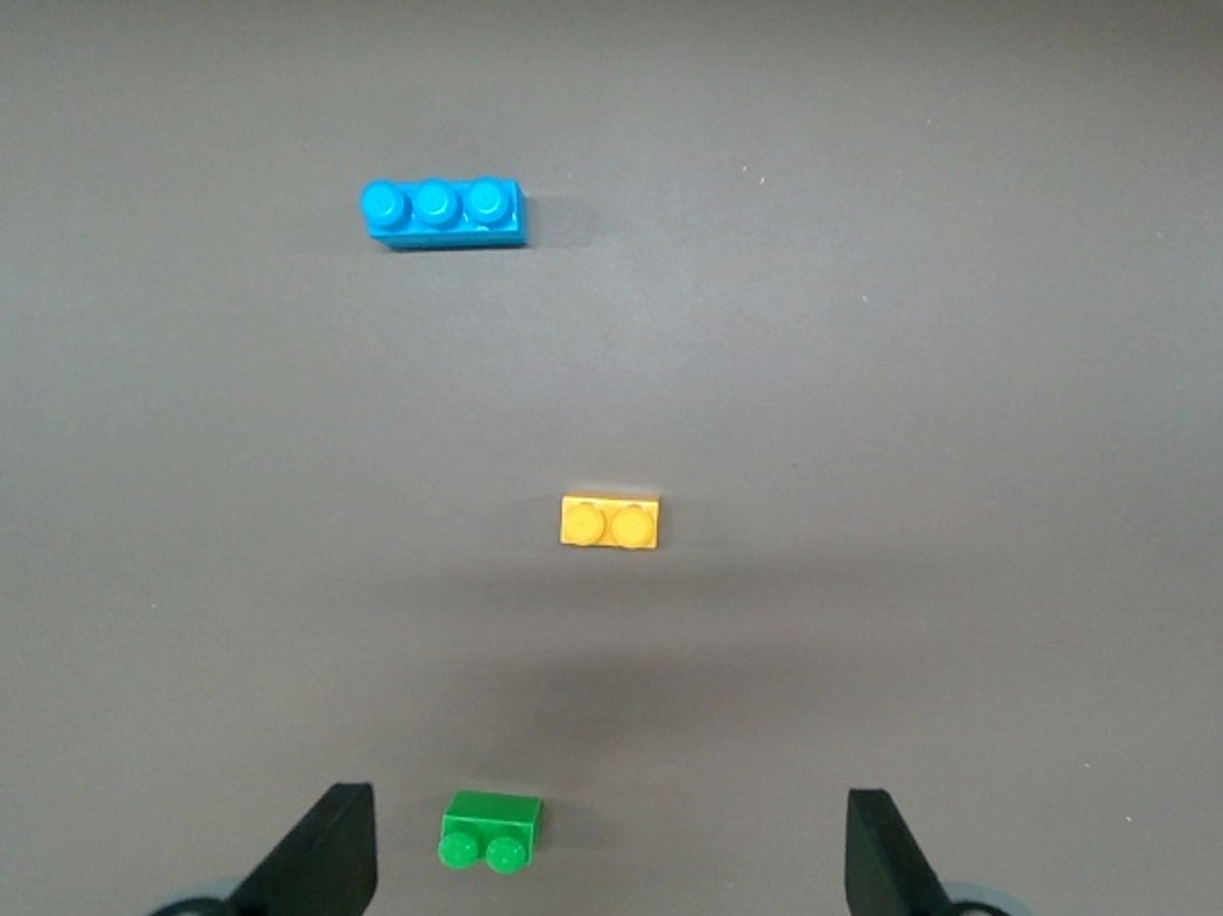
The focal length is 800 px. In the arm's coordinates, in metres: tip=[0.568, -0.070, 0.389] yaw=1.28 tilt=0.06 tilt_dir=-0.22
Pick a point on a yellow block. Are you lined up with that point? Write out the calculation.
Yellow block: at (624, 523)
Spot straight below the gripper: (647, 516)
Gap right in the image ≈ -0.015 m
Gap up in the image ≈ -0.003 m
Image right, in the arm's axes = (cos(yaw), sin(yaw)) = (cos(1.28), sin(1.28)) = (0.287, 0.958)
Image up, in the arm's axes = (-sin(yaw), cos(yaw)) = (-0.958, 0.287)
Move = gap right × image right + gap up × image up = -0.015 × (0.287, 0.958) + (-0.003) × (-0.958, 0.287) = (-0.001, -0.015) m
Goal = tip + move = (0.568, -0.070) + (-0.001, -0.015) = (0.567, -0.085) m
Length of the move = √((-0.001)² + (-0.015)²) = 0.015 m
Lined up (within 0.02 m)? 0.015 < 0.02, so yes
